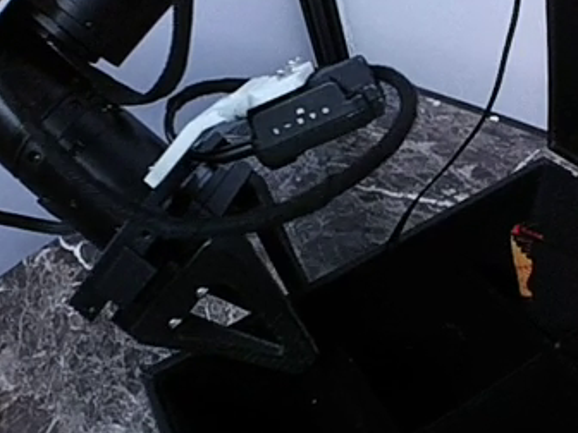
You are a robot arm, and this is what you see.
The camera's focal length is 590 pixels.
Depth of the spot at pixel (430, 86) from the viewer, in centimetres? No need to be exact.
58 cm
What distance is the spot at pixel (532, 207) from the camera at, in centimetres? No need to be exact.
31 cm
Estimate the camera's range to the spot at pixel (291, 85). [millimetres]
223 mm
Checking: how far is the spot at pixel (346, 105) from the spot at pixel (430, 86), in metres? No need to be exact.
0.40 m
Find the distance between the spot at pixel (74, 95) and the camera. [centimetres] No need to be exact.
24 cm
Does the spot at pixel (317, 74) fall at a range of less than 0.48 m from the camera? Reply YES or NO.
YES
